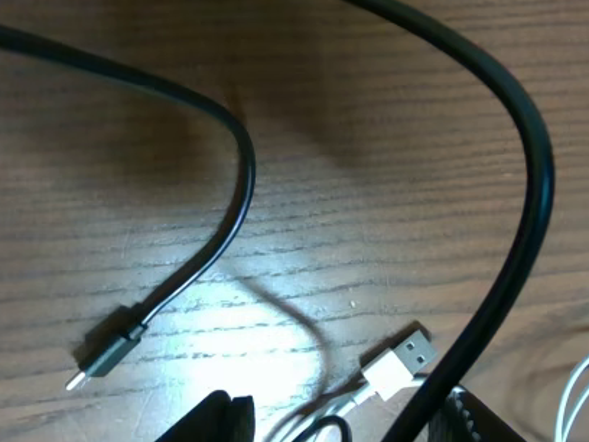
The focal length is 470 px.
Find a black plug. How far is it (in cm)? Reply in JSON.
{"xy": [113, 338], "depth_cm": 14.4}
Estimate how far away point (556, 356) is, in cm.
19.3
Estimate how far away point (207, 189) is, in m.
0.138
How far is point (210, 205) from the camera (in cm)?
14.0
